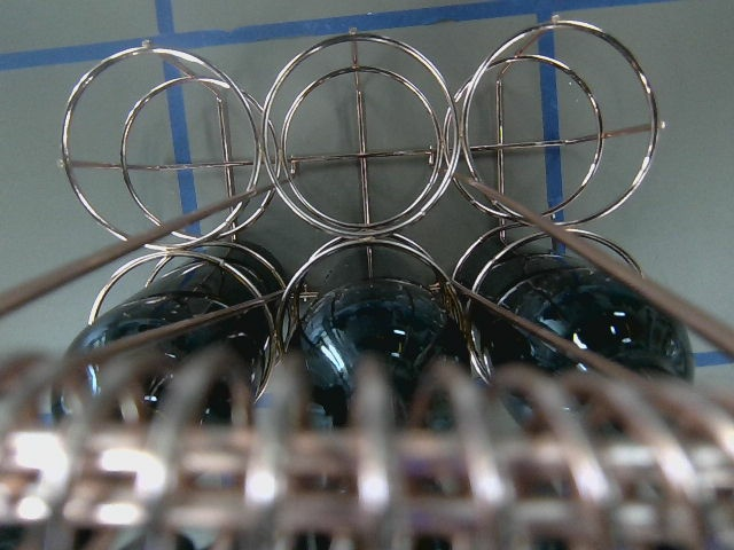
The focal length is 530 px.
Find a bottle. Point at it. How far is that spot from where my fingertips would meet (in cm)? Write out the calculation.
Where the fingertips would meet: at (409, 470), depth ≈ 16.0 cm
Bottle: at (391, 320), depth ≈ 18.8 cm
Ahead = object depth - fingertip depth = 18.8 - 16.0 = 2.8 cm
Right of the fingertips ≈ -0.4 cm
Down from the fingertips ≈ -4.3 cm
Straight-line distance = sqrt(ahead^2 + right^2 + down^2) = sqrt(2.8^2 + (-0.4)^2 + (-4.3)^2) = 5.1 cm
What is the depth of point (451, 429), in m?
0.15
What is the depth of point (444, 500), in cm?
9.9
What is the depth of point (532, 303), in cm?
20.1
